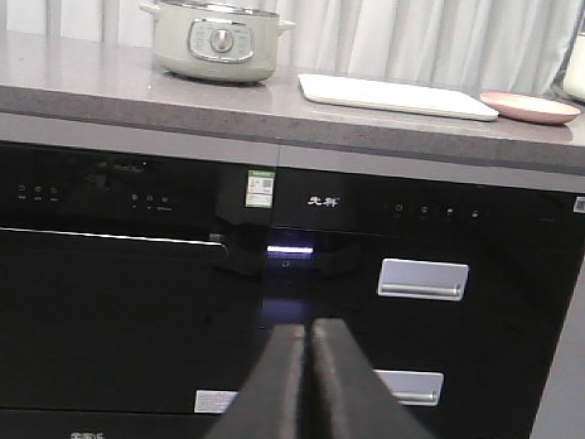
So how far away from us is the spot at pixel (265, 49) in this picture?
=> I'd estimate 117.8 cm.
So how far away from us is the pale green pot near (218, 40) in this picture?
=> I'd estimate 111.5 cm.
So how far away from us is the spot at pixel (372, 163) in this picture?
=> I'd estimate 104.3 cm.
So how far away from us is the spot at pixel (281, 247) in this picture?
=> I'd estimate 109.0 cm.
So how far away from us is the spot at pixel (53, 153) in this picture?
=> I'd estimate 99.4 cm.
